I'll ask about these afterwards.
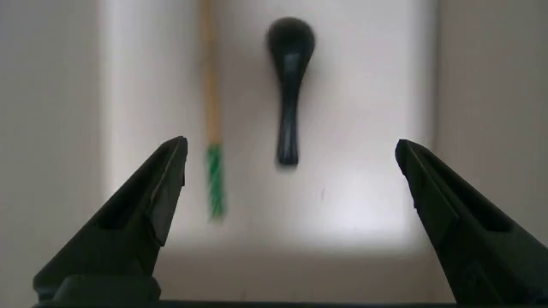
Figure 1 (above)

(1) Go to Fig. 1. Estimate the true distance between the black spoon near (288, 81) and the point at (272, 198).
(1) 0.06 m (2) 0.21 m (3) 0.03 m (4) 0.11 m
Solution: (4)
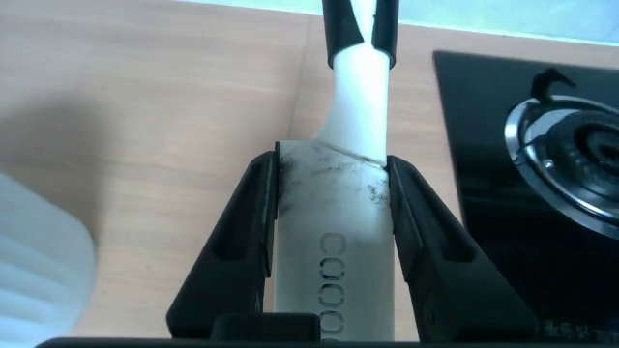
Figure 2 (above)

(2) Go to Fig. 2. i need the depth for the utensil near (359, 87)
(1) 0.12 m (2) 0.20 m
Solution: (1)
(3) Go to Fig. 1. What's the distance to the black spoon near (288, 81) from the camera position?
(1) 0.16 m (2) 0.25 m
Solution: (2)
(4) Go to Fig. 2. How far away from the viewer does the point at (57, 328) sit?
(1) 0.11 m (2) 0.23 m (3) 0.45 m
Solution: (2)
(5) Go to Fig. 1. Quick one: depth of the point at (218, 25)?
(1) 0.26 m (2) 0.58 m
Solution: (1)
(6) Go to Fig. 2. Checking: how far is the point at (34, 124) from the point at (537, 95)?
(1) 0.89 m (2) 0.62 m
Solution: (2)
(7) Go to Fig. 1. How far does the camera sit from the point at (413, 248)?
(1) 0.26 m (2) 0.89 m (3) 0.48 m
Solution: (1)
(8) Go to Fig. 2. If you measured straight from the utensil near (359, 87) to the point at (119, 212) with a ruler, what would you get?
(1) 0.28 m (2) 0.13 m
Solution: (1)
